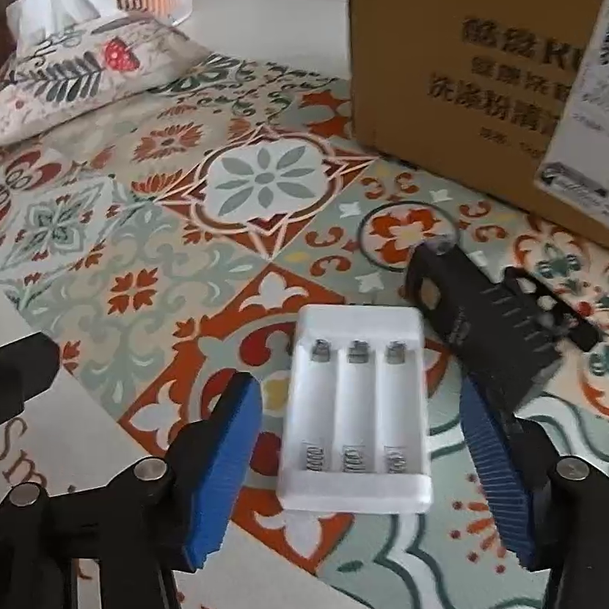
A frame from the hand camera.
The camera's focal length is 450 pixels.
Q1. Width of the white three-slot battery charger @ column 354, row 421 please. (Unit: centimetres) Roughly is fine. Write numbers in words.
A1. five centimetres

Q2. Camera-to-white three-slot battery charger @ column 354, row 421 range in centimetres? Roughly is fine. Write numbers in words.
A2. fifteen centimetres

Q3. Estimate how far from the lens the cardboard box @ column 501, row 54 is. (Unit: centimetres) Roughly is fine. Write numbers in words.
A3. eighteen centimetres

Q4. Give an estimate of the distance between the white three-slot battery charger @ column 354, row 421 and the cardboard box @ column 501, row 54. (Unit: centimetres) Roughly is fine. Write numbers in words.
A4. seventeen centimetres

